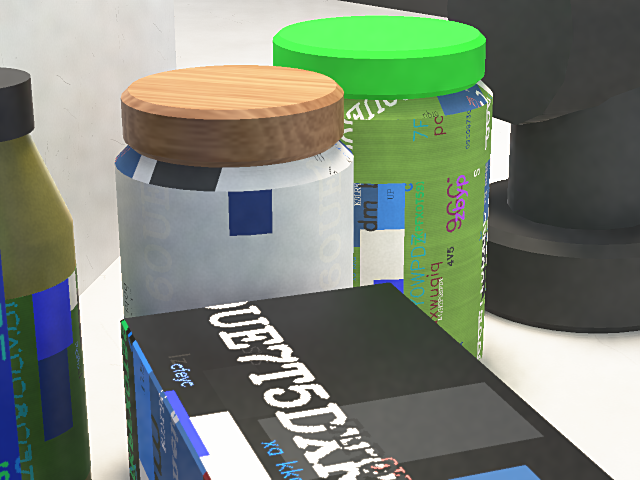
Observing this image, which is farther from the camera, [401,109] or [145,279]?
[401,109]

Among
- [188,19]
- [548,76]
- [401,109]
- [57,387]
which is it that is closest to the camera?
[57,387]

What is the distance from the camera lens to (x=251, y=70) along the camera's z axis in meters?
0.365

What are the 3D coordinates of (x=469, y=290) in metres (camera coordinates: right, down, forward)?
(0.049, 0.017, 0.418)

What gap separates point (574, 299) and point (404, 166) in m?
0.112

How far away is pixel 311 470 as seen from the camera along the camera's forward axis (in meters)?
0.233

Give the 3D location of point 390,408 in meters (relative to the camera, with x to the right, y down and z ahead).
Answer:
(0.014, 0.034, 0.256)

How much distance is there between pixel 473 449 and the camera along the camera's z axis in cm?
24.0

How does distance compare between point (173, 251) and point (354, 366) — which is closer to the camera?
point (354, 366)

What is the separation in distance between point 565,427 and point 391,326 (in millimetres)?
131

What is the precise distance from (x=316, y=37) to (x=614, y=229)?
0.147 meters

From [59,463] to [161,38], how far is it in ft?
1.004

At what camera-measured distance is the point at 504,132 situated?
75.7 centimetres

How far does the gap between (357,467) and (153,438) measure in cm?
6.1

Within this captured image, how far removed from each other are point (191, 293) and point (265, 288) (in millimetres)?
19

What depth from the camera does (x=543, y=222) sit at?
48.5 cm

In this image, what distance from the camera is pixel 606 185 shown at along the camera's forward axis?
18.61 inches

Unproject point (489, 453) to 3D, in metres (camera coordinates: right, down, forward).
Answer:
(0.032, 0.040, 0.238)

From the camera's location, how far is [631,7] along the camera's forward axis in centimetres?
44.1

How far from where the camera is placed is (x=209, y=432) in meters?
0.247

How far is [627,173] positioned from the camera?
0.474 m

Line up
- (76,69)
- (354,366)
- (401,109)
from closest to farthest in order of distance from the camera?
1. (354,366)
2. (401,109)
3. (76,69)
